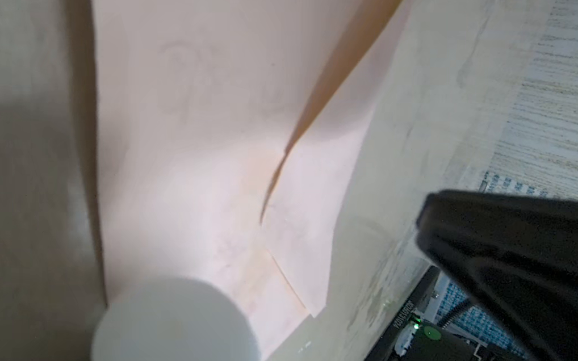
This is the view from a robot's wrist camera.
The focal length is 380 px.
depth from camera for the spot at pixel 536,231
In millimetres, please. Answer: 100 mm
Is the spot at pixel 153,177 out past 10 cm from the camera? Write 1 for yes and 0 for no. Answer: 0
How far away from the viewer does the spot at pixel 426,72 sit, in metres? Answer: 0.212 m
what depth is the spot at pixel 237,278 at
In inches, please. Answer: 4.6 in
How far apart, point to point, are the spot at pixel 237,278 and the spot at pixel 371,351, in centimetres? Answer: 33.5 cm
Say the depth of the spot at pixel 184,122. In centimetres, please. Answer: 7.5 cm
